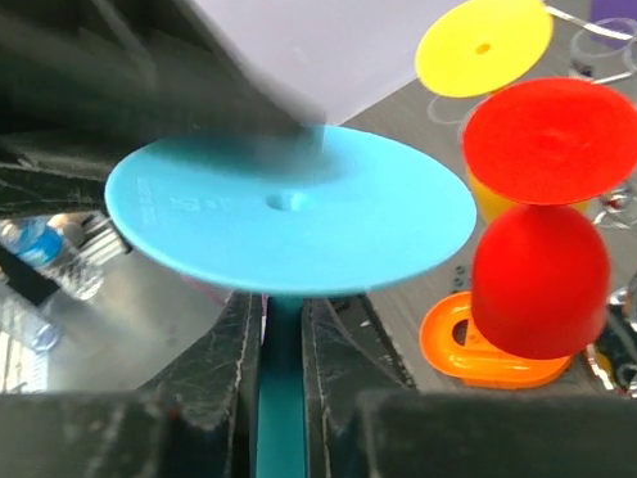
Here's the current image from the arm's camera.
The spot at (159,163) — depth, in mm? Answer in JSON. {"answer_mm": 121}
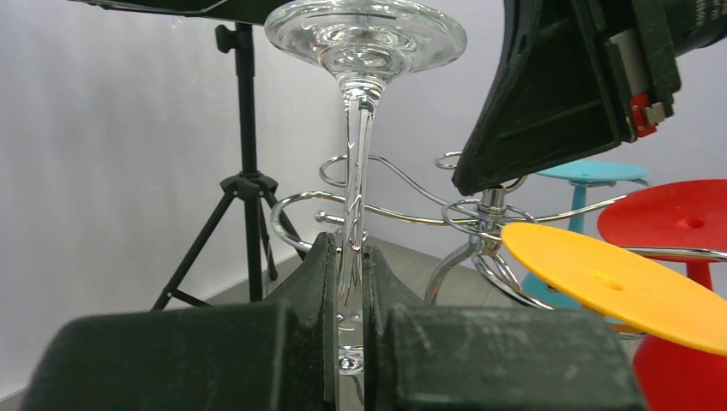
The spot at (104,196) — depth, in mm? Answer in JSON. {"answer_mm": 521}
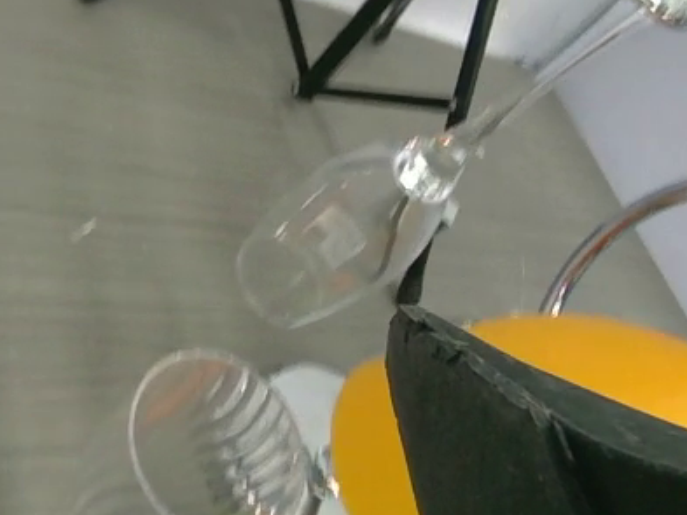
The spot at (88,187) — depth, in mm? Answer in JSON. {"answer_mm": 485}
